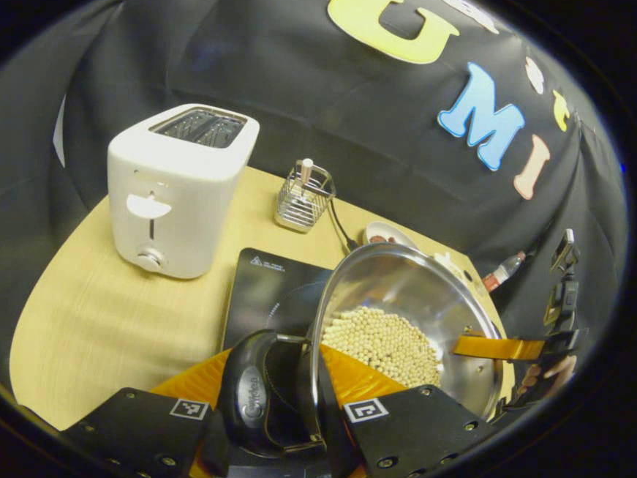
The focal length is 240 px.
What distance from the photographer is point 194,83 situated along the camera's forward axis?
1.091 ft

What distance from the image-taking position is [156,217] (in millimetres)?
151

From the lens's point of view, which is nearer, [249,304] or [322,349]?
[322,349]

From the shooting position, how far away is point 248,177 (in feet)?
1.586

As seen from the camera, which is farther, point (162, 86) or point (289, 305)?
point (162, 86)

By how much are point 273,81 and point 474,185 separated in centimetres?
70.2

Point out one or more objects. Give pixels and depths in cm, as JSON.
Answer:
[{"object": "toaster", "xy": [178, 192], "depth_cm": 14.7}]

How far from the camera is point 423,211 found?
0.705m

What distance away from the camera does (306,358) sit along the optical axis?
4.20 inches

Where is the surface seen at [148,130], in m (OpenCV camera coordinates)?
(-0.150, -0.115, 0.150)

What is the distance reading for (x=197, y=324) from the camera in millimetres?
213

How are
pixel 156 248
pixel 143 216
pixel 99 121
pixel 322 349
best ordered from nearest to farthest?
pixel 322 349 < pixel 143 216 < pixel 156 248 < pixel 99 121

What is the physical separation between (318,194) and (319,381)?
320mm

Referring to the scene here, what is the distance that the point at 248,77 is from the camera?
355 millimetres

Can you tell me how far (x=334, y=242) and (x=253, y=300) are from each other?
0.266 m

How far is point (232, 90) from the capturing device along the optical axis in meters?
0.371

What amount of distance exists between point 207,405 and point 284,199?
361 mm

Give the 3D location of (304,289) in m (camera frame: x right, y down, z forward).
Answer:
(-0.015, 0.066, 0.264)
